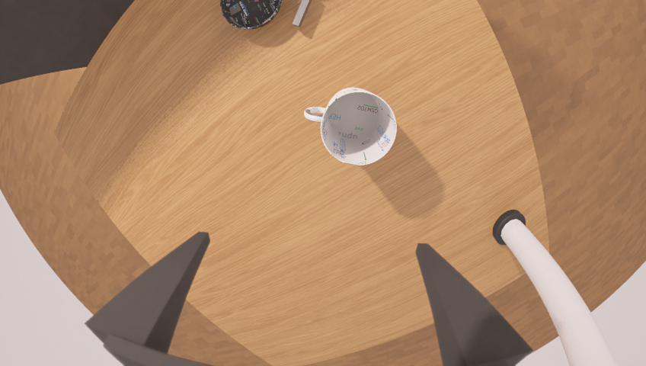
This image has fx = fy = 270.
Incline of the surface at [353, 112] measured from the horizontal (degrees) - 0 deg
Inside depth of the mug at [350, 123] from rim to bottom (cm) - 12.2 cm
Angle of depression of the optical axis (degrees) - 66 deg
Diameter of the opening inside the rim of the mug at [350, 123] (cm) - 9.6 cm
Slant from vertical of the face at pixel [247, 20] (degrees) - 90 deg
